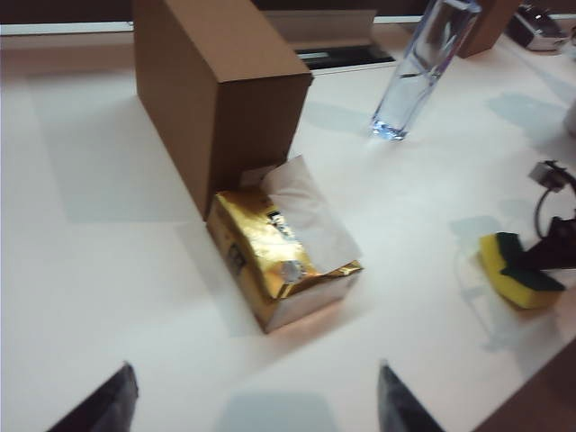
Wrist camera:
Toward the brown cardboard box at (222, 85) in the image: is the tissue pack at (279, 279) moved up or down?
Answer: up
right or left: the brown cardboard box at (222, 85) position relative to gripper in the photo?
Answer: left
